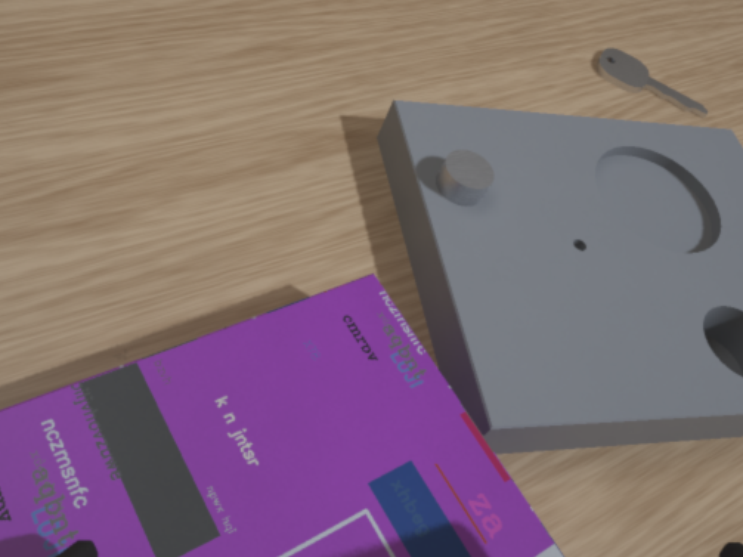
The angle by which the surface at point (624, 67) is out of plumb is 90 degrees.
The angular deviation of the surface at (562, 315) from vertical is 90 degrees.
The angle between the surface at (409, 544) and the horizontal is 0 degrees.
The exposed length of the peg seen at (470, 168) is 8 millimetres.
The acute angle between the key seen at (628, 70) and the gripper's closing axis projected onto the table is 26 degrees.
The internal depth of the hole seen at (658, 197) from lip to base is 5 millimetres.
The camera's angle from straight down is 39 degrees.
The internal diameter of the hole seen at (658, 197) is 45 millimetres.
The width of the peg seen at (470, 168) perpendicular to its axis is 15 millimetres.
